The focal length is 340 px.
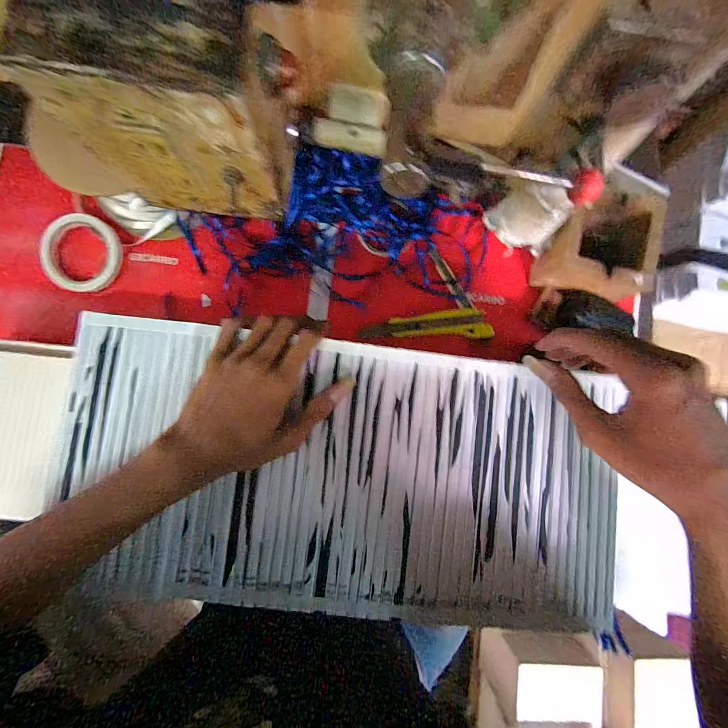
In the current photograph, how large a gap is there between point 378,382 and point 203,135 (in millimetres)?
212

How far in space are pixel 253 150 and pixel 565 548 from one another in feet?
1.307

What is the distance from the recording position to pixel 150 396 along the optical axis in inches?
11.58

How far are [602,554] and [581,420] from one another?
0.521ft

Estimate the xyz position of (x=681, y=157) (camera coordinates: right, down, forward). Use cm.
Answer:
(98.7, -64.1, 105.3)

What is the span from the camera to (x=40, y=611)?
9.60 inches

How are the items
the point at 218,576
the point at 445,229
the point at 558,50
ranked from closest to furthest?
1. the point at 558,50
2. the point at 218,576
3. the point at 445,229

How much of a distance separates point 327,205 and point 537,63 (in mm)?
277

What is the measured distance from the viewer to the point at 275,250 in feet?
1.511

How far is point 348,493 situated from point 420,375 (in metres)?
0.121

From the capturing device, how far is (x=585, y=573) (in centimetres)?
30.3

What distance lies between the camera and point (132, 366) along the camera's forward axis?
294mm

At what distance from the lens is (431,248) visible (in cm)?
47.8

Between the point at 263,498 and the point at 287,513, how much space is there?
0.080 ft

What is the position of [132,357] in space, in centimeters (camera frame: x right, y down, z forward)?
(-20.1, -0.5, 29.5)

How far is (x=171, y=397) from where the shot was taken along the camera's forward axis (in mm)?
295

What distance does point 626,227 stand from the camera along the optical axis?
1.410 feet

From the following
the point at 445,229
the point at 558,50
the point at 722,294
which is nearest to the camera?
the point at 558,50

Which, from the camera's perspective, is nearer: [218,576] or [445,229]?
[218,576]

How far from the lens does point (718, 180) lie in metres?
0.975

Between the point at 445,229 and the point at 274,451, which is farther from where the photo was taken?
the point at 445,229

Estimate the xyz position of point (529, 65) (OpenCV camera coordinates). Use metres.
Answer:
(0.116, -0.210, 0.238)
